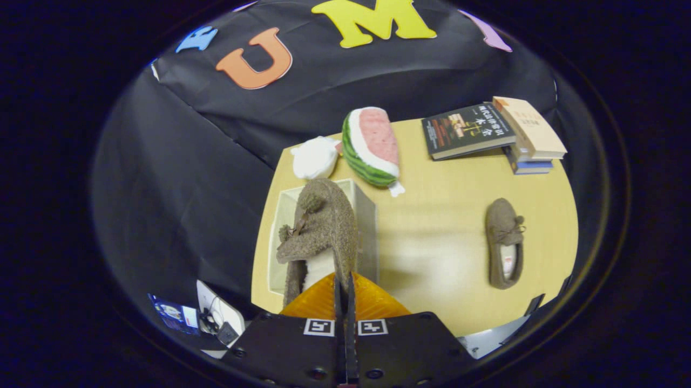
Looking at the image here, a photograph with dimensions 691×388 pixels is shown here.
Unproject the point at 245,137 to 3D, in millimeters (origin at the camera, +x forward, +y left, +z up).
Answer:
(771, 572, 377)

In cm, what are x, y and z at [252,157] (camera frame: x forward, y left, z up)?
(90.0, 58.4, 27.2)

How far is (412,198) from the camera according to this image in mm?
437

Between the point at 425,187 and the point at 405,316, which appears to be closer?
the point at 405,316

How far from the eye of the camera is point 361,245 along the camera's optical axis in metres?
0.32

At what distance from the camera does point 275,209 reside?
0.62 m

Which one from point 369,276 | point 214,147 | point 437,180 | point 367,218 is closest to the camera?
point 369,276

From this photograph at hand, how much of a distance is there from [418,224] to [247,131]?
3.004 ft

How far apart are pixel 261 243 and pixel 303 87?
71.9 centimetres

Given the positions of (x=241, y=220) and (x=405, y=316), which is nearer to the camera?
(x=405, y=316)

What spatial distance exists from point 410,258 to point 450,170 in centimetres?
29.4

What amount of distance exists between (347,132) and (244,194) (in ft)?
2.58

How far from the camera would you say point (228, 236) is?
31.93 inches

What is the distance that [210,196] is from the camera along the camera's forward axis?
702 millimetres

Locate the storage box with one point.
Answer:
(366, 227)

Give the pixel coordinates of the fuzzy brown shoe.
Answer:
[318, 231]

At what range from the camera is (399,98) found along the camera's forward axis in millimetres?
570

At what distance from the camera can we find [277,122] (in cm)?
71.1

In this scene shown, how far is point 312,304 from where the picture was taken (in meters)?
0.09
